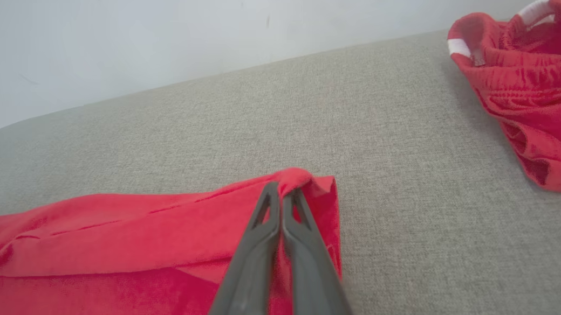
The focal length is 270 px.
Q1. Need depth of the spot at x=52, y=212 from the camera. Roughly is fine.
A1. Roughly 17 centimetres from the viewpoint.

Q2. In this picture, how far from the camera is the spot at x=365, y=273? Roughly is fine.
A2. Roughly 11 centimetres from the viewpoint.

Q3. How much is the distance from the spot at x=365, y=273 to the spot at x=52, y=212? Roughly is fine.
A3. Somewhere around 19 centimetres.

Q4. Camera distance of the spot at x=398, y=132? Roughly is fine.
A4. Maybe 16 centimetres.

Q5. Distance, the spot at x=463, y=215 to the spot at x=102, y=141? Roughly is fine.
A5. Straight line: 27 centimetres.

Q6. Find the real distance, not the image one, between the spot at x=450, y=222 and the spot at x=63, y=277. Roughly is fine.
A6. About 20 centimetres.

